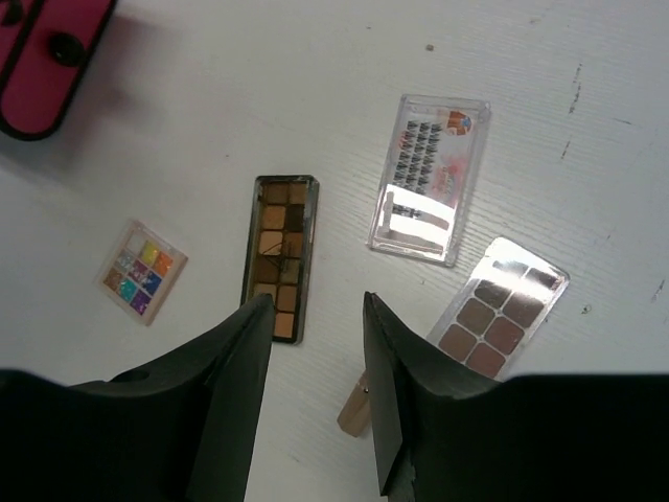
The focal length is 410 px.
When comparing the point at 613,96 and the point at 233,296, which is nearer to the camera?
the point at 613,96

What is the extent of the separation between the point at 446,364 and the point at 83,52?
47.6cm

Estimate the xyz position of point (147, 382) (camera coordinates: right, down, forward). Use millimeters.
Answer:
(-32, 21, 69)

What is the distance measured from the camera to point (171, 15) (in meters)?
0.402

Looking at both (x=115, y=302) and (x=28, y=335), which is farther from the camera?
(x=28, y=335)

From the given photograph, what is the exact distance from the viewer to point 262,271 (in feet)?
1.062

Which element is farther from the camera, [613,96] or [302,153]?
[302,153]

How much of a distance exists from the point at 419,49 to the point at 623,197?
17.9cm

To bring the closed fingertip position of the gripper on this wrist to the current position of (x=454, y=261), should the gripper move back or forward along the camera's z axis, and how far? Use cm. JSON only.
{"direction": "forward", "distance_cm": 13.5}

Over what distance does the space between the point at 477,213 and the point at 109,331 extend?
1.083 feet

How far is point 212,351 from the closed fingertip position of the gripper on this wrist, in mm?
63

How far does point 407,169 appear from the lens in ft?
0.997

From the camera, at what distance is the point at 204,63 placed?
0.380 metres

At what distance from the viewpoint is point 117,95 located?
16.10 inches

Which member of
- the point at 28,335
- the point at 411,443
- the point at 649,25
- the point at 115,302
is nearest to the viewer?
the point at 411,443

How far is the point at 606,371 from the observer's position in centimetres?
24.2

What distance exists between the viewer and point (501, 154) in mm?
285

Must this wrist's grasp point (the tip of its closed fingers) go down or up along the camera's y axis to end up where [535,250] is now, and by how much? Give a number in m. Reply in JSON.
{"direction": "up", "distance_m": 0.021}

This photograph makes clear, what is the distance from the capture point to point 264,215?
1.085ft

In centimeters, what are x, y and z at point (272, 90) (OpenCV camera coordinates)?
(-5.4, -14.4, 35.2)

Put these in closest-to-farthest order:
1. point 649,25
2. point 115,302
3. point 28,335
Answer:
point 649,25, point 115,302, point 28,335

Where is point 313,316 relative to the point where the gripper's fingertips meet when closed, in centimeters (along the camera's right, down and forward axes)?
(-1.0, 2.8, 16.1)

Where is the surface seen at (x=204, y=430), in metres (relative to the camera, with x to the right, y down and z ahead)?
(-0.023, 0.031, 0.073)

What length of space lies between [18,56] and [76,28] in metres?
0.063

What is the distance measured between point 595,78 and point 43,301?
0.507 metres

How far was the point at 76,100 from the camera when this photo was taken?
42.6cm

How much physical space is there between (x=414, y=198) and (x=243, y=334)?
0.726ft
